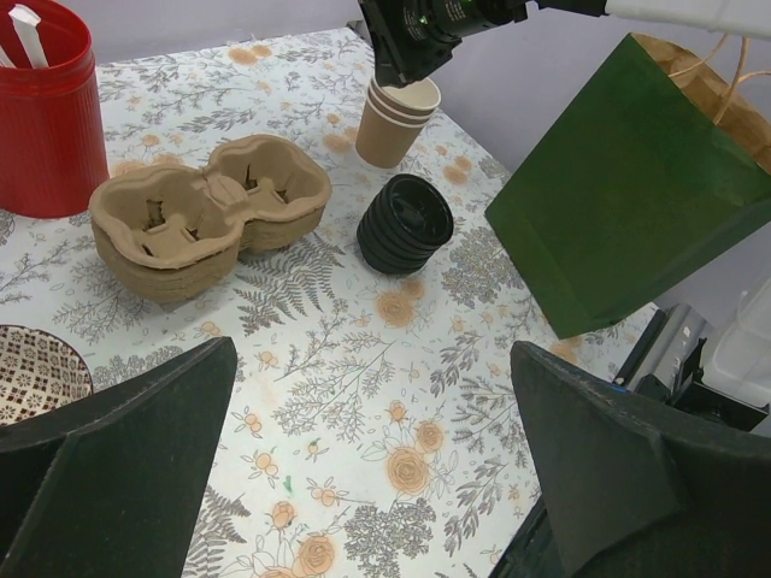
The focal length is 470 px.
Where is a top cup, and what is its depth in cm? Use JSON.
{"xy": [418, 99], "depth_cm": 56.2}
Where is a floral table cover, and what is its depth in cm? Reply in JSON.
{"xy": [374, 458], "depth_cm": 41.9}
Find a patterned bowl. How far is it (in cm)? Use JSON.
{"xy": [43, 373], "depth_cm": 33.8}
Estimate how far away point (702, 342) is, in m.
0.462
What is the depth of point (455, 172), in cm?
70.6
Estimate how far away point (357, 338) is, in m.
0.482
